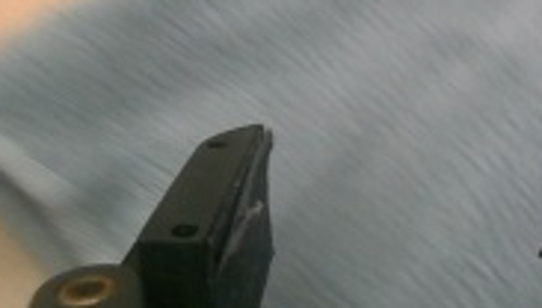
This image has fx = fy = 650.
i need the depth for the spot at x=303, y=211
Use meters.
0.169 meters

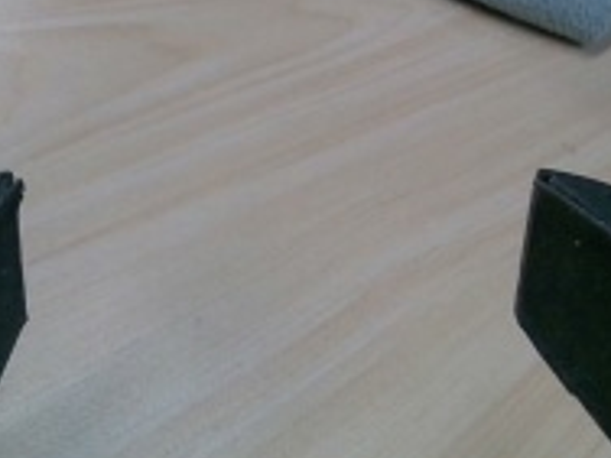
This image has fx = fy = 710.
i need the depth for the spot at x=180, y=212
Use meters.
0.184 meters

